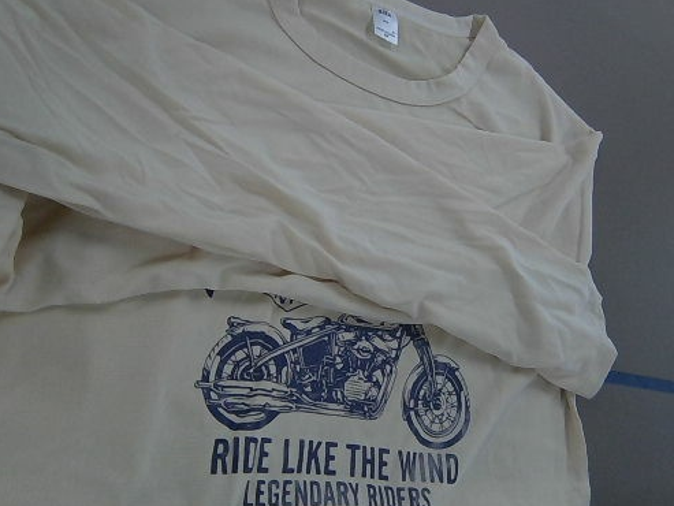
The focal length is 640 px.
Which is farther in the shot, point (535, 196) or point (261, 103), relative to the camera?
point (535, 196)

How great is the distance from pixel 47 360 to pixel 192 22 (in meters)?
0.195

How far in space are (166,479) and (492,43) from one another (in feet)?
1.235

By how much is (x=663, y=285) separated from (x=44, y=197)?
484 mm

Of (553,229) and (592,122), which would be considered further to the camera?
(592,122)

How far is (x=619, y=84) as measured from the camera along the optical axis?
562 millimetres

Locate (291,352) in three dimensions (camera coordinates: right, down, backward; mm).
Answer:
(-24, 54, -350)

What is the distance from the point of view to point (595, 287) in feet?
1.576

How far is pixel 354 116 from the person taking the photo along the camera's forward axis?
1.318 ft

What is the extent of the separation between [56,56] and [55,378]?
15.5 centimetres

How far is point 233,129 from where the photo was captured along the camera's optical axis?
1.161ft

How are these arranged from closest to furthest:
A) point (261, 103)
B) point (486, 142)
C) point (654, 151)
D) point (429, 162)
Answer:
point (261, 103), point (429, 162), point (486, 142), point (654, 151)

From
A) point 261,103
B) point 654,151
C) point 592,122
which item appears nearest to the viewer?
point 261,103

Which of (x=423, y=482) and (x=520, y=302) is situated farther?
(x=520, y=302)

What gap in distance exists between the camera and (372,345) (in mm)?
377

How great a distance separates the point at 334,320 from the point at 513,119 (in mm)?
226

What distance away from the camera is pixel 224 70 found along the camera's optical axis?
360 millimetres

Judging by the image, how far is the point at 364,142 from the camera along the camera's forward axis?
39.9 cm

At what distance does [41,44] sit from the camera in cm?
31.5

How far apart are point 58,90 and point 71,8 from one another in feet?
0.150

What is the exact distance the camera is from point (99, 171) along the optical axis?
1.028ft

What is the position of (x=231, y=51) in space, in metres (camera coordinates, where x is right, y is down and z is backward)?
(-0.060, -0.116, -0.367)

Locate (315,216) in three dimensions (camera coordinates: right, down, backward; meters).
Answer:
(-0.012, -0.021, -0.363)
